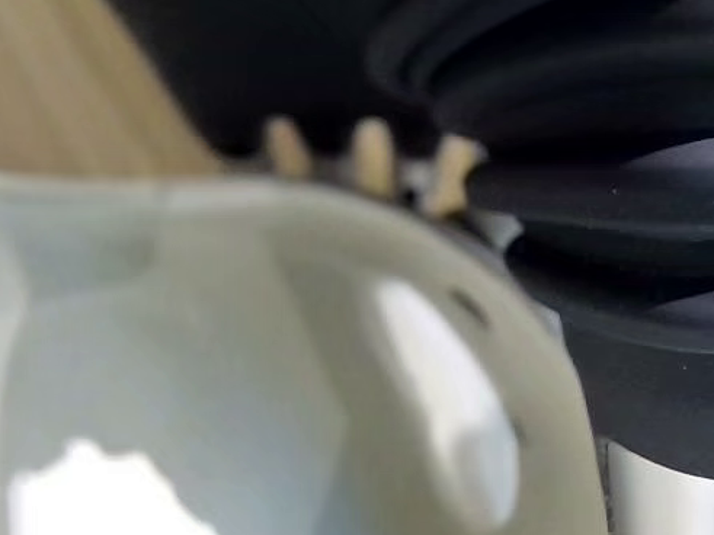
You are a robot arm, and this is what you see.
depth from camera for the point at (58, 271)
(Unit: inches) 8.3 in
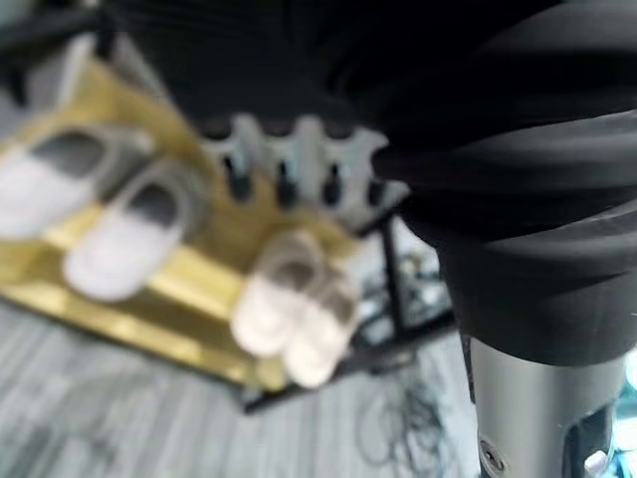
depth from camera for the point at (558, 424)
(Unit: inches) 3.9 in
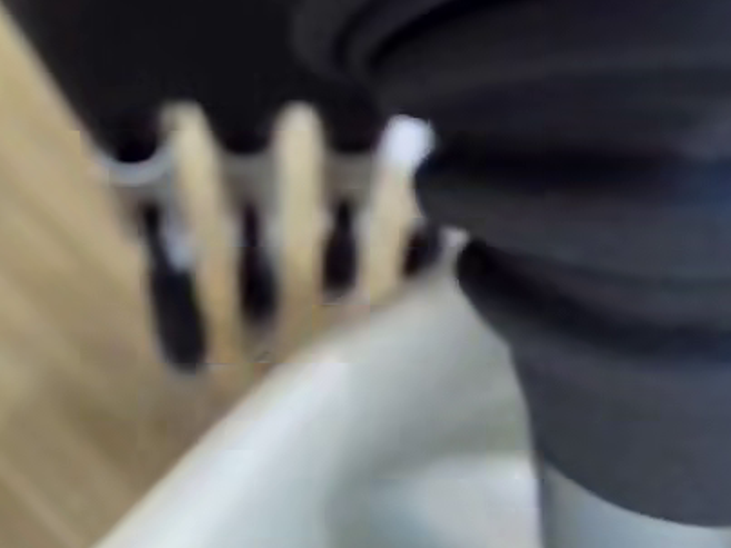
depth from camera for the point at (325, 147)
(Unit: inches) 5.1 in
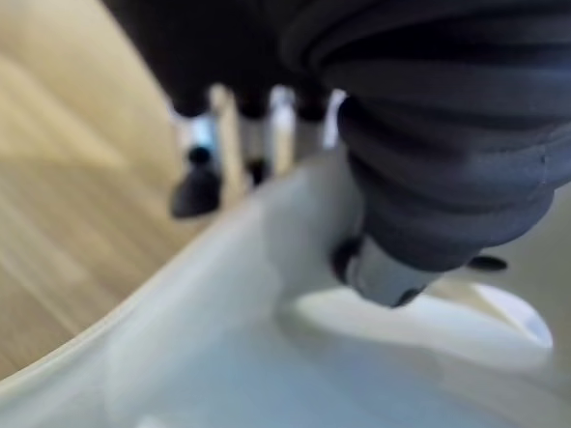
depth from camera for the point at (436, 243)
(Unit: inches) 3.1 in
